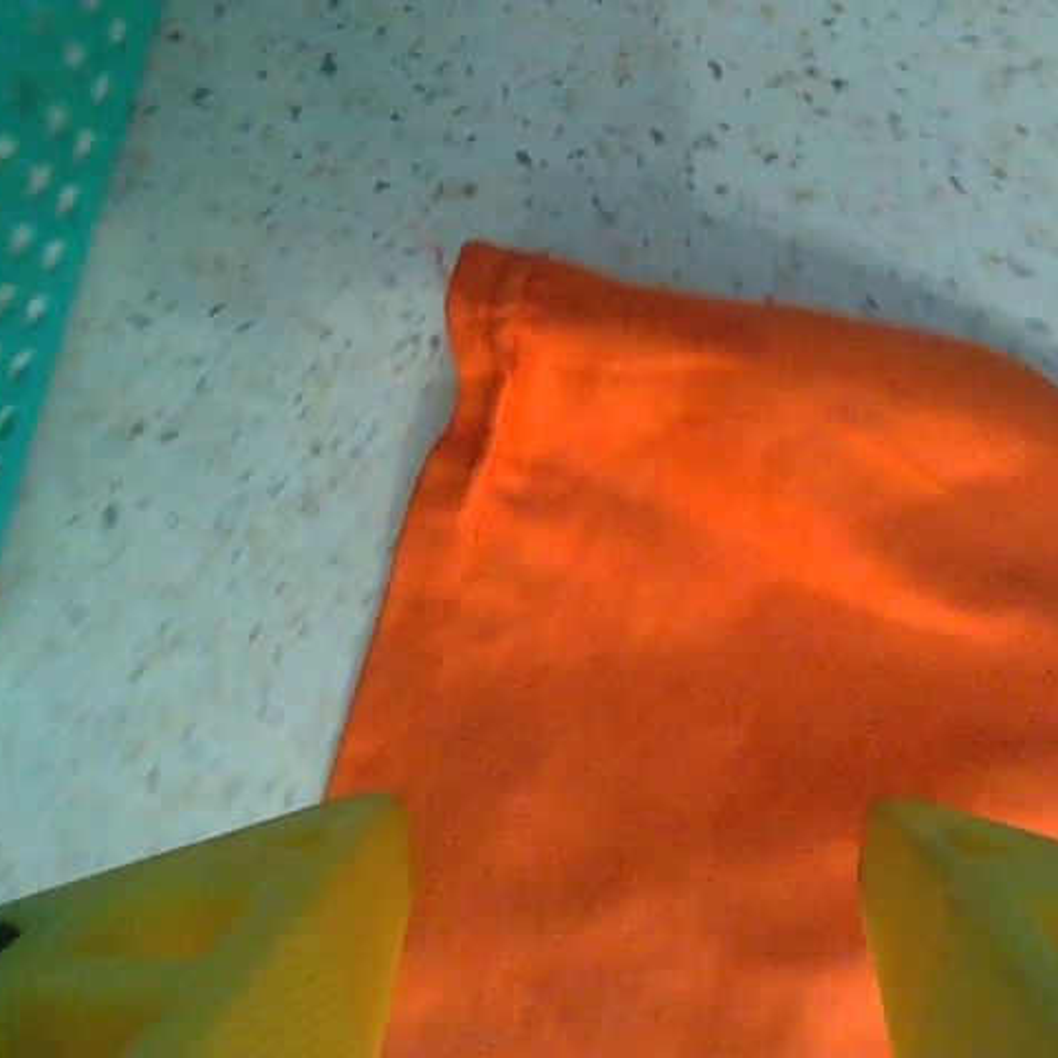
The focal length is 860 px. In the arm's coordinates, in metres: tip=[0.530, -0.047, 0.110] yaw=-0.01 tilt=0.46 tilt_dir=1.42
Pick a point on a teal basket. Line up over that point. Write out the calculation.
Teal basket: at (25, 87)
Going straight down, the gripper lands at: (604, 684)
Error right in the image ≈ -0.093 m
Error up in the image ≈ 0.103 m
Image right, in the arm's axes = (cos(yaw), sin(yaw)) = (cos(-0.01), sin(-0.01)) = (1.000, -0.010)
Image up, in the arm's axes = (-sin(yaw), cos(yaw)) = (0.010, 1.000)
Move = error right * image right + error up * image up = -0.093 * (1.000, -0.010) + 0.103 * (0.010, 1.000) = (-0.092, 0.104) m
Target = tip + move = (0.530, -0.047) + (-0.092, 0.104) = (0.438, 0.057) m
Length of the move = sqrt((-0.092)^2 + 0.104^2) = 0.139 m
Already lined up (within 0.02 m)? 0.139 >= 0.02, so no
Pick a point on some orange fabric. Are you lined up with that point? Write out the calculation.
Orange fabric: at (748, 571)
Going straight down, the gripper lands at: (604, 684)
Error right in the image ≈ 0.029 m
Error up in the image ≈ 0.024 m
Image right, in the arm's axes = (cos(yaw), sin(yaw)) = (cos(-0.01), sin(-0.01)) = (1.000, -0.010)
Image up, in the arm's axes = (-sin(yaw), cos(yaw)) = (0.010, 1.000)
Move = error right * image right + error up * image up = 0.029 * (1.000, -0.010) + 0.024 * (0.010, 1.000) = (0.029, 0.024) m
Target = tip + move = (0.530, -0.047) + (0.029, 0.024) = (0.559, -0.023) m
Length of the move = sqrt(0.029^2 + 0.024^2) = 0.038 m
Lined up (within 0.02 m)? 0.038 >= 0.02, so no
